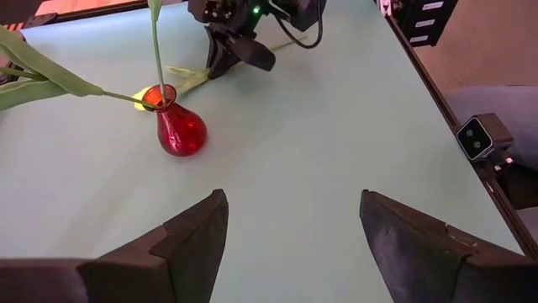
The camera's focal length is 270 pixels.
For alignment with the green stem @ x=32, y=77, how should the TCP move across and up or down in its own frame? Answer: Left by 19.1 cm; up by 4.0 cm.
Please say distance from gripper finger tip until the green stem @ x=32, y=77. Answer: About 22.6 cm.
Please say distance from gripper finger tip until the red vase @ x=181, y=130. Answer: About 29.4 cm.
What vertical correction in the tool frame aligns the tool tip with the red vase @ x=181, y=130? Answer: Down by 4.1 cm.
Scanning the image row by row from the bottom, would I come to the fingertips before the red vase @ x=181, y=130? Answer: Yes.
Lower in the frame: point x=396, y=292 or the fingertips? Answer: Point x=396, y=292.
